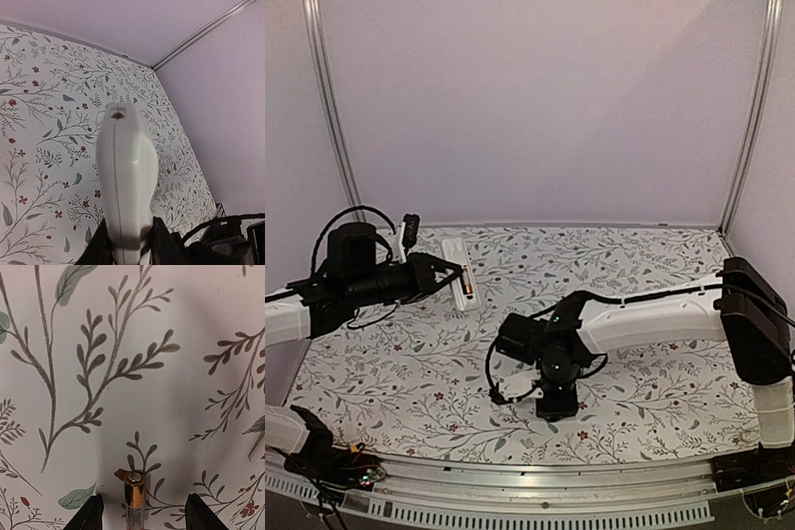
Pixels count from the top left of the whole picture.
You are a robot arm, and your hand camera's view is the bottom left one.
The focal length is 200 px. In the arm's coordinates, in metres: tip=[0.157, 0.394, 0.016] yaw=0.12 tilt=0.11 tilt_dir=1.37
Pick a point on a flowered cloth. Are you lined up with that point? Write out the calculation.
Flowered cloth: at (186, 352)
Spot straight below the gripper: (143, 504)
Offset right in the picture ~ 0.018 m
Offset up in the picture ~ 0.074 m
Picture right, in the arm's axes = (cos(yaw), sin(yaw)) = (cos(0.12), sin(0.12)) = (0.993, 0.120)
Picture up, in the arm's axes = (-sin(yaw), cos(yaw)) = (-0.120, 0.993)
Move = offset right * picture right + offset up * picture up = 0.018 * (0.993, 0.120) + 0.074 * (-0.120, 0.993) = (0.009, 0.076) m
Target = tip + move = (0.157, 0.394) + (0.009, 0.076) = (0.166, 0.470) m
Distance to move = sqrt(0.009**2 + 0.076**2) = 0.077 m
Lined up (within 0.02 m)? 0.077 >= 0.02, so no
